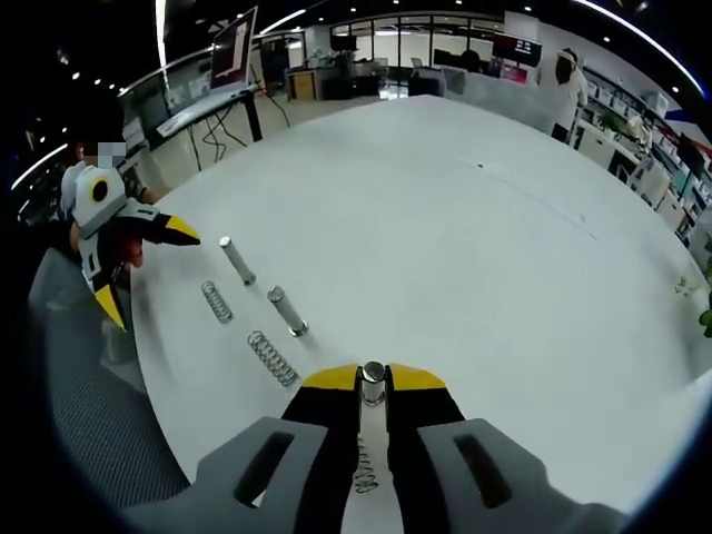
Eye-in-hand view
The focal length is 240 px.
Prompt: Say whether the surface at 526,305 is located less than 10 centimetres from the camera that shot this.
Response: no

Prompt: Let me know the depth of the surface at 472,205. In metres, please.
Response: approximately 0.297 metres

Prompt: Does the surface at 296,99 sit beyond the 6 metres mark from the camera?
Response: no

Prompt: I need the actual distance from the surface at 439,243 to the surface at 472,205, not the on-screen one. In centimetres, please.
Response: approximately 10.0 centimetres

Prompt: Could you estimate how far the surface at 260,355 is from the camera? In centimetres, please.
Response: approximately 17.6 centimetres

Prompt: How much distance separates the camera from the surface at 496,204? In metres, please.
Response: approximately 0.299 metres

